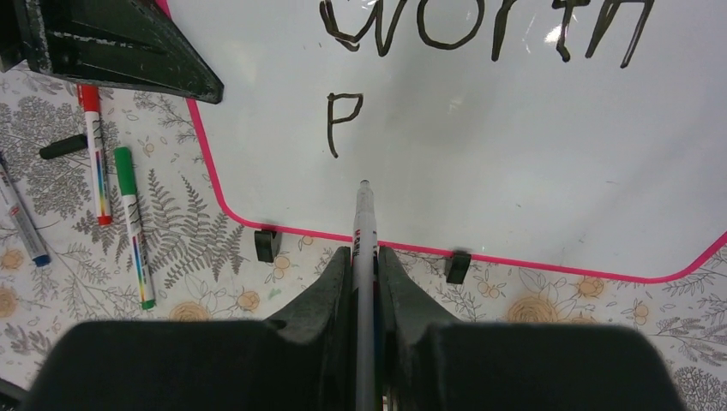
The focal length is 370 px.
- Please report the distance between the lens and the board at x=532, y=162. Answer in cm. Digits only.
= 22.0
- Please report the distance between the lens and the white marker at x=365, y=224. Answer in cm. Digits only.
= 15.3
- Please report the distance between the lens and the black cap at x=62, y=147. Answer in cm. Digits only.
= 32.0
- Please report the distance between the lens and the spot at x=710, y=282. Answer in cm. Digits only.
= 29.5
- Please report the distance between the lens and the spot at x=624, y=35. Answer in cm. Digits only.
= 16.8
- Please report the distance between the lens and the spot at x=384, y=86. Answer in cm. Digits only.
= 20.4
